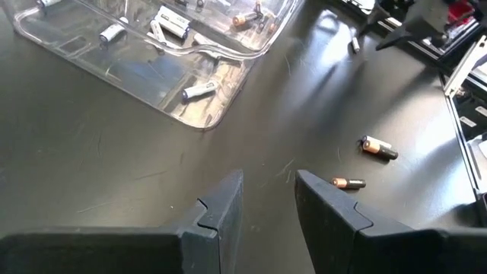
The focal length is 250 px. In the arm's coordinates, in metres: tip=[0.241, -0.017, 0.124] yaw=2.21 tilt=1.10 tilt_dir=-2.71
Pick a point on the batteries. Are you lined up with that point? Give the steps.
Batteries: pixel (378, 147)
Where the gripper would land if lowered vertically: (204, 252)
Error right in the image ~ 0.210 m
Error up in the image ~ 0.145 m
Image right, in the arm's axes = (cos(yaw), sin(yaw)) = (cos(2.21), sin(2.21)) = (-0.597, 0.803)
Image up, in the arm's axes = (-sin(yaw), cos(yaw)) = (-0.803, -0.597)
Move = error right * image right + error up * image up = 0.210 * (-0.597, 0.803) + 0.145 * (-0.803, -0.597) = (-0.242, 0.082) m
Goal = tip + move = (0.241, -0.017) + (-0.242, 0.082) = (-0.001, 0.065) m
Distance to move = sqrt((-0.242)**2 + 0.082**2) = 0.256 m
Lined up (within 0.02 m)? 0.256 >= 0.02, so no
